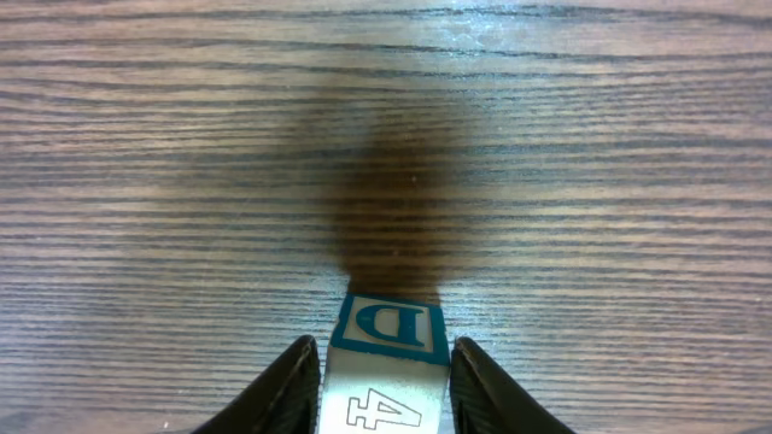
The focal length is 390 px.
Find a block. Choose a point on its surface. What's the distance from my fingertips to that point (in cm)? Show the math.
Where the fingertips would meet: pixel (381, 358), depth ~ 9.5 cm
Block: pixel (387, 369), depth ~ 8.9 cm
Forward = object depth - fingertip depth = 8.9 - 9.5 = -0.6 cm
Right of the fingertips ~ 0.1 cm
Down from the fingertips ~ 0.0 cm
Total distance = sqrt(forward**2 + right**2 + down**2) = sqrt((-0.6)**2 + 0.1**2 + 0.0**2) = 0.6 cm
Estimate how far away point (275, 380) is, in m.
0.070
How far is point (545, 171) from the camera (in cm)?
10.8
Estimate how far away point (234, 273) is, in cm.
12.1
